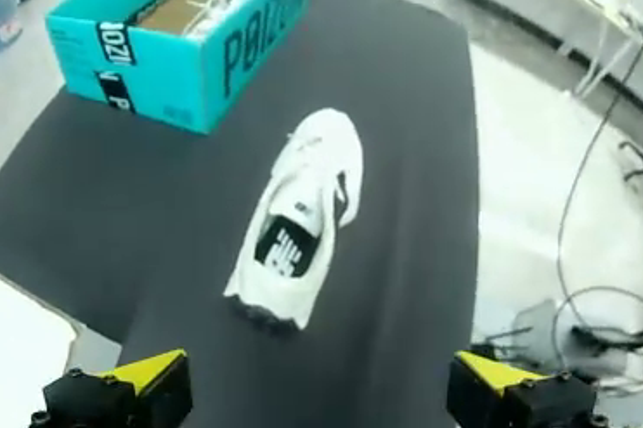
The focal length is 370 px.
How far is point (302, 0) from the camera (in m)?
0.614
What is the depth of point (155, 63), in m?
0.377
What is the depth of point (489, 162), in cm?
170.6
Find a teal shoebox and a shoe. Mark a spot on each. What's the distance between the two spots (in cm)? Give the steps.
Teal shoebox: at (174, 80), depth ≈ 39.7 cm
Shoe: at (312, 193), depth ≈ 37.5 cm
Offset in the image plane ≈ 22.3 cm
Depth offset = 39.7 - 37.5 = 2.2 cm
Total distance = sqrt(offset in the image plane^2 + depth offset^2) = sqrt(22.3^2 + 2.2^2) = 22.4 cm
